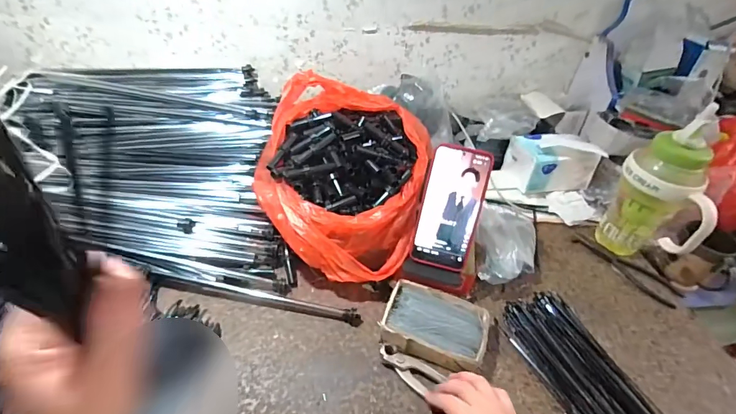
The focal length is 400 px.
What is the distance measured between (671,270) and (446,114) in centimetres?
50.4

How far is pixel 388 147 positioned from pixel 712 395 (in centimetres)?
53.1

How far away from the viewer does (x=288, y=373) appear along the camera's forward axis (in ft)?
1.567

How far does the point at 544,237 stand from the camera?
2.341ft

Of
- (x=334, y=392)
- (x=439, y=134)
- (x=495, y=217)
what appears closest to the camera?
(x=334, y=392)

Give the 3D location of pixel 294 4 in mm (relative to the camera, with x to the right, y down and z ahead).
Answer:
(-130, -359, 701)

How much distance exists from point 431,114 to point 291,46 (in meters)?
0.294

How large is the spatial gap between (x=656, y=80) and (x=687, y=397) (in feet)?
1.936

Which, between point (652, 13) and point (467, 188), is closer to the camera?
point (467, 188)

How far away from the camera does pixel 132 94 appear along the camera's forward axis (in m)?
0.707

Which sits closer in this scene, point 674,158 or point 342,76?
point 674,158

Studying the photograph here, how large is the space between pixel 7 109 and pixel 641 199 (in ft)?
3.341

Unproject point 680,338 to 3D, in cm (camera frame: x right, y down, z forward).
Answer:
(45.2, 19.0, 57.4)

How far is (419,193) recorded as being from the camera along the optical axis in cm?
54.9

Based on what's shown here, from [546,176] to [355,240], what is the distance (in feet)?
1.398

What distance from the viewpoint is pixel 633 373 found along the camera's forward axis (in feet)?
1.705

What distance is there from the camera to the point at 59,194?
0.541 metres

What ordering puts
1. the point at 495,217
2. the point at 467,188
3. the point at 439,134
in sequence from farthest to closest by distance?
the point at 439,134 → the point at 495,217 → the point at 467,188

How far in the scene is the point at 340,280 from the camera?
540 millimetres

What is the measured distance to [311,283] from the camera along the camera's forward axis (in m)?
0.597

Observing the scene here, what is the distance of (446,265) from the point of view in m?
0.551

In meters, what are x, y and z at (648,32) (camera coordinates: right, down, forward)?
(0.568, -0.354, 0.803)

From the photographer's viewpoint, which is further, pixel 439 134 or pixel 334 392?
pixel 439 134
